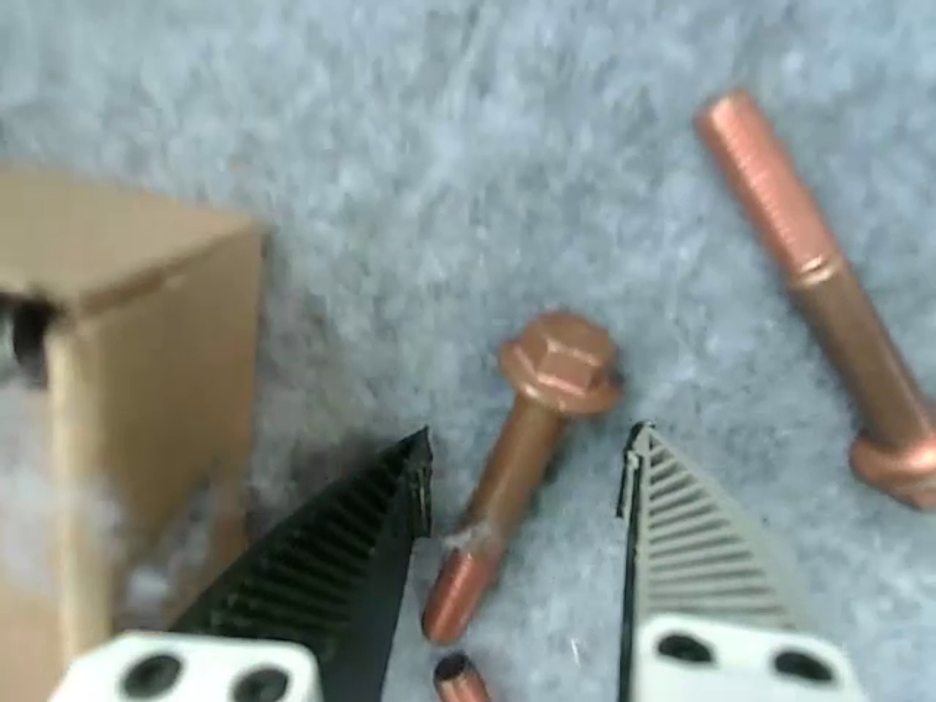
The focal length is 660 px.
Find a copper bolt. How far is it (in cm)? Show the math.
Pixel: (895, 446)
Opposite edges: (733, 92), (924, 508)
Span in pixels = sqrt((924 - 733)^2 + (508 - 92)^2) = 458 px
Actual span ≈ 7.3 cm
Depth = focal length * actual span / span in pixels = 660 * 7.3 / 458 = 10.5 cm
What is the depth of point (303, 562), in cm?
9.3
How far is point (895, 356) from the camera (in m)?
0.10
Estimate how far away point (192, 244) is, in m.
0.09
